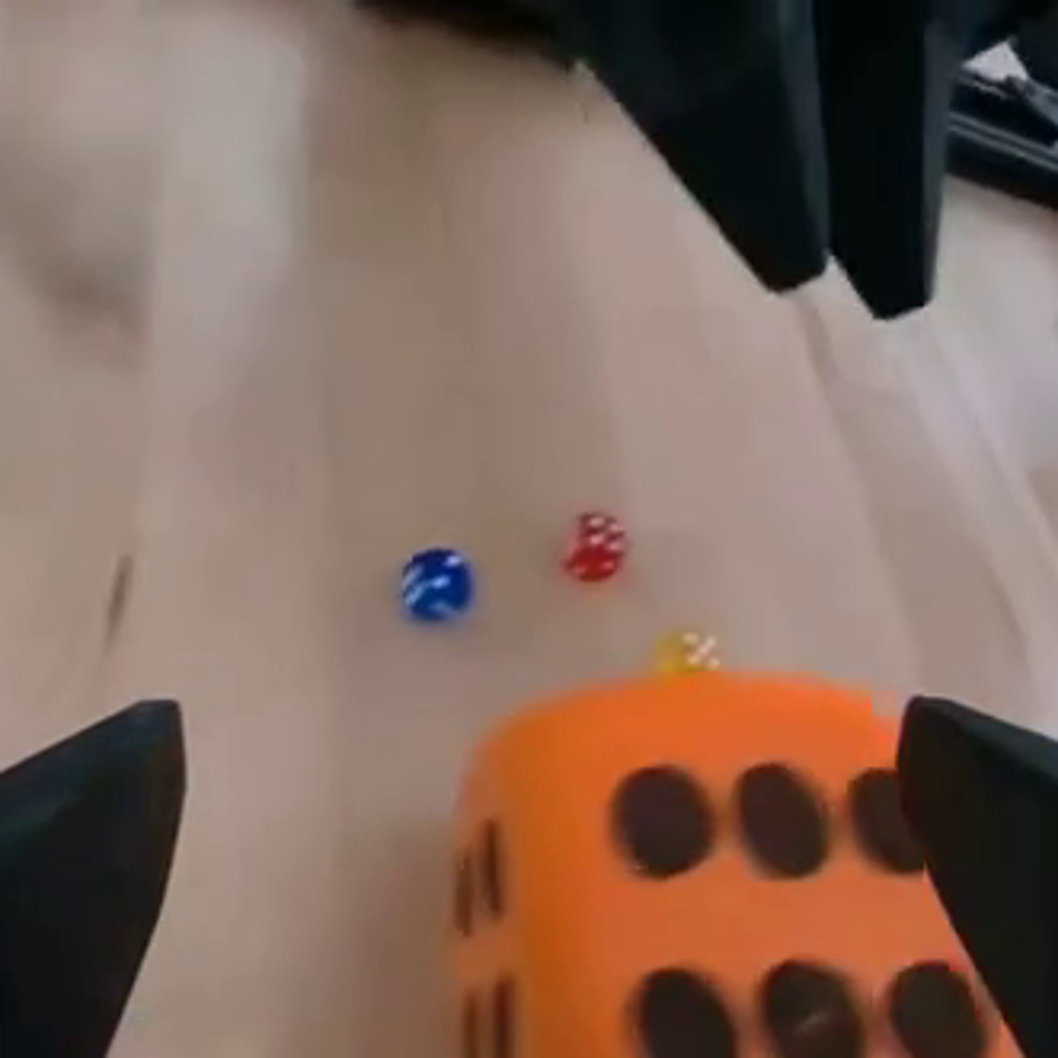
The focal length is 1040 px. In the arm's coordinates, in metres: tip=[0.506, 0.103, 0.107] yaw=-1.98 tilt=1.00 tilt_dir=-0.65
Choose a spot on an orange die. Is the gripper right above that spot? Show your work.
Orange die: at (723, 1002)
Where the gripper would land: (293, 992)
Gap right in the image ≈ 0.044 m
Gap up in the image ≈ -0.015 m
Image right, in the arm's axes = (cos(yaw), sin(yaw)) = (cos(-1.98), sin(-1.98)) = (-0.398, -0.917)
Image up, in the arm's axes = (-sin(yaw), cos(yaw)) = (0.917, -0.398)
Move = gap right × image right + gap up × image up = 0.044 × (-0.398, -0.917) + (-0.015) × (0.917, -0.398) = (-0.031, -0.034) m
Target = tip + move = (0.506, 0.103) + (-0.031, -0.034) = (0.475, 0.069) m
Distance to move = √((-0.031)² + (-0.034)²) = 0.046 m
Lined up (within 0.02 m)? 0.046 ≥ 0.02, so no
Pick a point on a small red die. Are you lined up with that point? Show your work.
Small red die: at (596, 557)
Where the gripper would land: (293, 992)
Gap right in the image ≈ 0.070 m
Gap up in the image ≈ 0.115 m
Image right, in the arm's axes = (cos(yaw), sin(yaw)) = (cos(-1.98), sin(-1.98)) = (-0.398, -0.917)
Image up, in the arm's axes = (-sin(yaw), cos(yaw)) = (0.917, -0.398)
Move = gap right × image right + gap up × image up = 0.070 × (-0.398, -0.917) + 0.115 × (0.917, -0.398) = (0.078, -0.110) m
Target = tip + move = (0.506, 0.103) + (0.078, -0.110) = (0.584, -0.007) m
Distance to move = √(0.078² + (-0.110)²) = 0.135 m
Lined up (within 0.02 m)? 0.135 ≥ 0.02, so no
